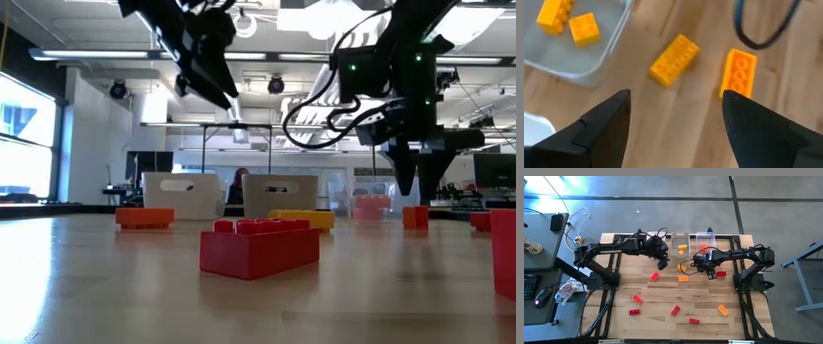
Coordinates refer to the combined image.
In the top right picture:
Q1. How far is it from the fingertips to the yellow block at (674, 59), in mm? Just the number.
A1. 186

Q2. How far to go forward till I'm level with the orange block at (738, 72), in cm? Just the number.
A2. 17.8

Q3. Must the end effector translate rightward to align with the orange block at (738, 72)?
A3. yes

